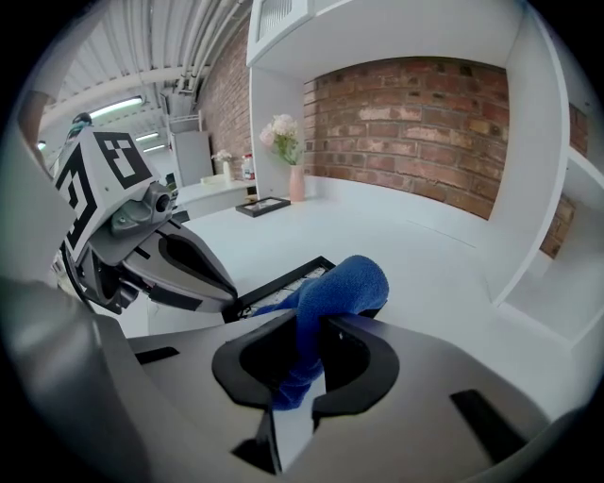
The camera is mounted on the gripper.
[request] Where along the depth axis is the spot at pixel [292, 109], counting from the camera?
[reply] I'd estimate 17.3 inches.
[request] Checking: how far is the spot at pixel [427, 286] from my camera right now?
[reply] Somewhere near 6.9 inches.
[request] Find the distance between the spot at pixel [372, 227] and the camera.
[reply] It's 13.2 inches away.
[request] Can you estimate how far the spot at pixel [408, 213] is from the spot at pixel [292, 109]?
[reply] roughly 22.3 inches
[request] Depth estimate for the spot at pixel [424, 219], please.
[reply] The camera is 13.5 inches from the spot at pixel [424, 219].
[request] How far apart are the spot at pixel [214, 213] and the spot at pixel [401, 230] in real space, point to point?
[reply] Best guess: 22.4 inches.
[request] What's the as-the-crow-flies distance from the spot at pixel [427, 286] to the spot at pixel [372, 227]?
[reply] About 7.5 inches.
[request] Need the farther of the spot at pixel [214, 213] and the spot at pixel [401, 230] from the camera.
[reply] My answer is the spot at pixel [214, 213].
